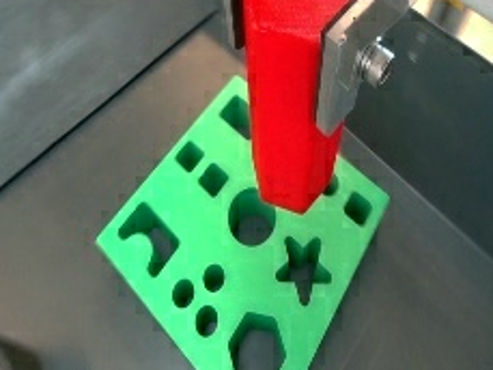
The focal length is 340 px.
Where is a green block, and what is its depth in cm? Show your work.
Pixel: (235, 265)
Edge pixels: (154, 173), (329, 321)
Apparent size = sqrt((329 - 154)**2 + (321 - 173)**2) = 229 px
Actual size ~ 22.3 cm
Depth = focal length * actual size / apparent size = 340 * 22.3 / 229 = 33.1 cm
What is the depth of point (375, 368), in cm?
34.2
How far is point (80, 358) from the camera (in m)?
0.342
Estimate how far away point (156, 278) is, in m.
0.331
